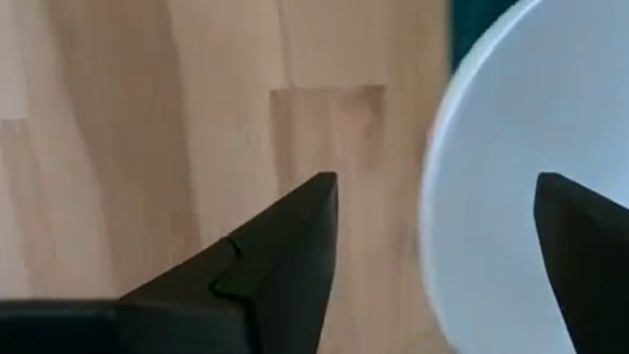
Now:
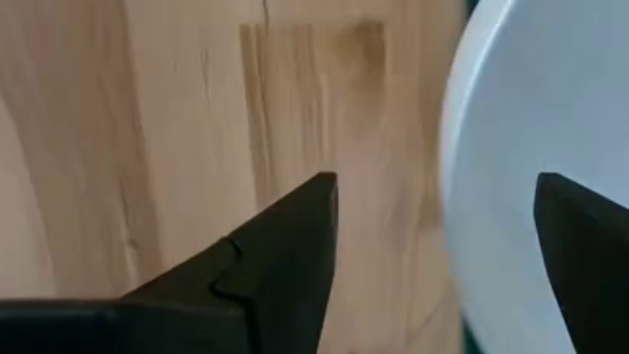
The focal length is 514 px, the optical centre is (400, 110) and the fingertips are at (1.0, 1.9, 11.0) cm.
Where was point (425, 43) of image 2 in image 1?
[418, 102]
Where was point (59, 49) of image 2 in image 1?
[130, 108]
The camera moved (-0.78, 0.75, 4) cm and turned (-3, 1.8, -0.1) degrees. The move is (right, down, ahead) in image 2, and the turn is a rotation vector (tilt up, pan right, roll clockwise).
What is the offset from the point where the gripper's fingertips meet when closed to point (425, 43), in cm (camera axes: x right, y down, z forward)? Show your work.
In image 1: (418, 102)
Lens distortion: small
With the camera's turn undone = (418, 102) rotated by (3, -1.8, 0.1) degrees = (402, 75)
Shift in y = 75 − 43 = 32 px
Pixels from centre = 75 − 110 = -35 px
Depth = (focal length × move down − pixels from centre × move ahead) / shift = (514 × 0.75 − (-35) × 4) / 32 = (385.5 − (-140)) / 32 = 525.5 / 32 = 16.4 cm
Right of the camera = (x − centre x) × depth / focal length = (425 − 400) × 16.4 / 514 = 0.8 cm
Down from the camera = (y − centre y) × depth / focal length = (43 − 110) × 16.4 / 514 = -2.1 cm
Offset = (right, down, depth) − fingertips = (0.8, -2.1, 16.4) − (1.0, 1.9, 11.0) = (-0.2, -4.0, 5.4) cm
Between the fingers? no
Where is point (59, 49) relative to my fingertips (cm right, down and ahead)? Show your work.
In image 1: (130, 108)
Lens distortion: small
With the camera's turn undone = (130, 108) rotated by (3, -1.8, 0.1) degrees = (109, 80)
Shift in x = 109 − 59 = 50 px
Pixels from centre = 109 − 400 = -291 px
Depth = (focal length × move right − pixels from centre × move ahead) / shift = (514 × (-0.78) − (-291) × 4) / 50 = (-400.92 − (-1164)) / 50 = 763.08 / 50 = 15.3 cm
Right of the camera = (x − centre x) × depth / focal length = (59 − 400) × 15.3 / 514 = -10.2 cm
Down from the camera = (y − centre y) × depth / focal length = (49 − 110) × 15.3 / 514 = -1.8 cm
Offset = (right, down, depth) − fingertips = (-10.2, -1.8, 15.3) − (1.0, 1.9, 11.0) = (-11.2, -3.7, 4.3) cm
Between the fingers? no
